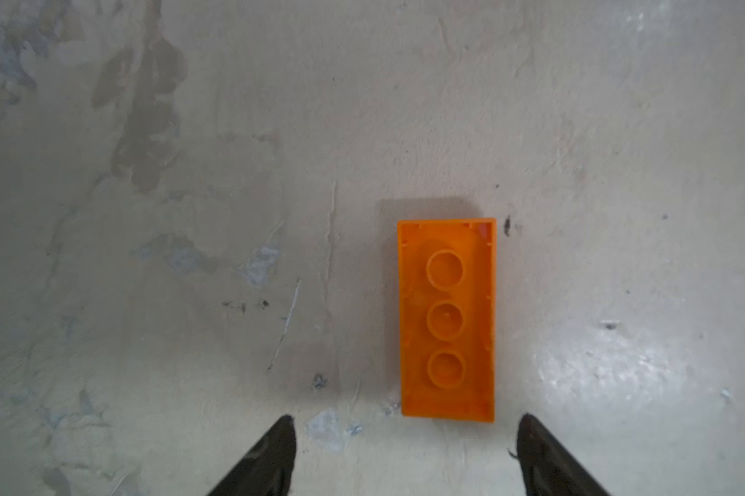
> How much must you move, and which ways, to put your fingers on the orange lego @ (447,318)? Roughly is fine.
Shift 15 mm to the right, 26 mm up and 19 mm forward.
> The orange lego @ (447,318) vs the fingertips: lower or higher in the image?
In the image, the orange lego @ (447,318) appears higher than the fingertips.
